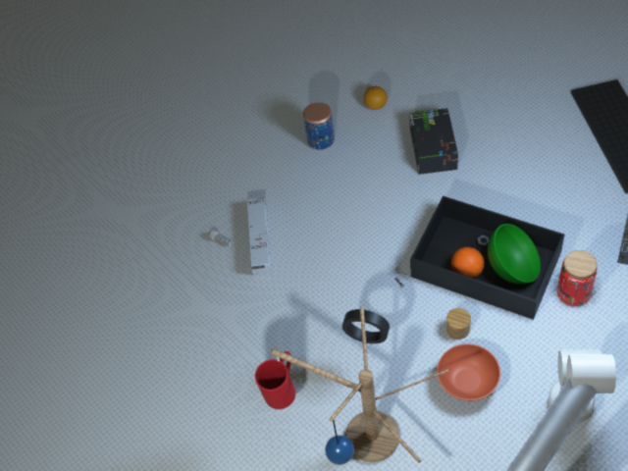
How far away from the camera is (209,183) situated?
2.467 m

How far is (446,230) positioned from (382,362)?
39.1cm

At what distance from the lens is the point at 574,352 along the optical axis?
1869 mm

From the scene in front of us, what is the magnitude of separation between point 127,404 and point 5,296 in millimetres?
456

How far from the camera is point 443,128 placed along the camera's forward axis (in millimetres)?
2414

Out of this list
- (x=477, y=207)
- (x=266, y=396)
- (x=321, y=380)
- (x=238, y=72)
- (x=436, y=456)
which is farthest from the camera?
(x=238, y=72)

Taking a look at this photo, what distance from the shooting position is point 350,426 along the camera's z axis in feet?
6.615

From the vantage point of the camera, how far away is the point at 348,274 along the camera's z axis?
2259mm

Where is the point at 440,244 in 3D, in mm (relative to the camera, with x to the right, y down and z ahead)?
(303, 22, 2279)

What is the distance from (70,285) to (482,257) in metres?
0.997

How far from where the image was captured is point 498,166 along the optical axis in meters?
2.406

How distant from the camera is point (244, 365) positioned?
7.029ft

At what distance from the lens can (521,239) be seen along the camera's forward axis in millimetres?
2224

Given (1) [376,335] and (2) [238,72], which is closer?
(1) [376,335]

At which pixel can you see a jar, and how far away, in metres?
[577, 278], 2.057 metres

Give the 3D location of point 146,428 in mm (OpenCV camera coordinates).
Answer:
(-367, 423, 2075)

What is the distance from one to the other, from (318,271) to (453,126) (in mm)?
566

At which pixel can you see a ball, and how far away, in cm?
(340, 449), 181.3 cm
